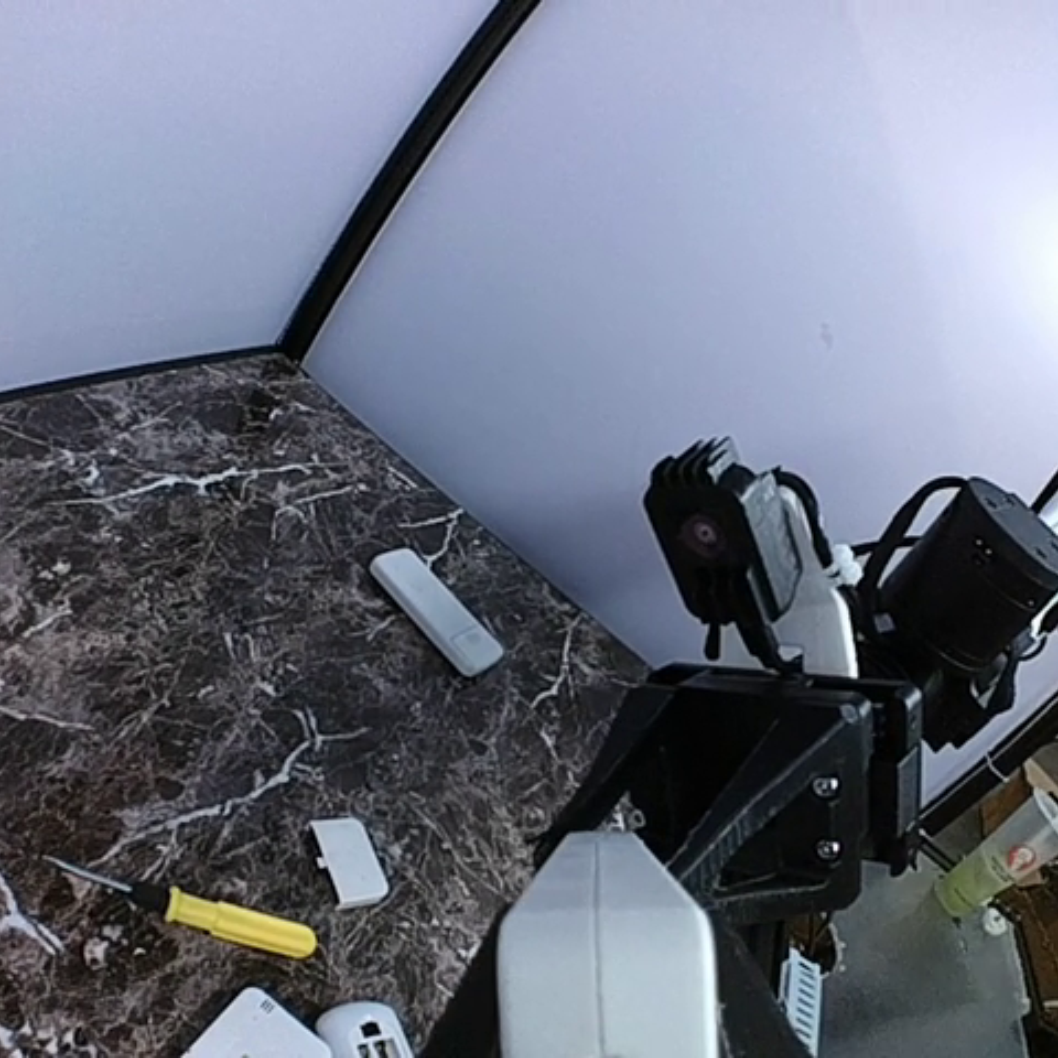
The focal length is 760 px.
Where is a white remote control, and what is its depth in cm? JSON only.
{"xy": [452, 629], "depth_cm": 62.6}
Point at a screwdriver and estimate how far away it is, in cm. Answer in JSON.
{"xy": [232, 924], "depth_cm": 31.3}
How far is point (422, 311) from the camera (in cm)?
86.0
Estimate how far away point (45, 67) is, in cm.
33.3
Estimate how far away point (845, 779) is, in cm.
19.9
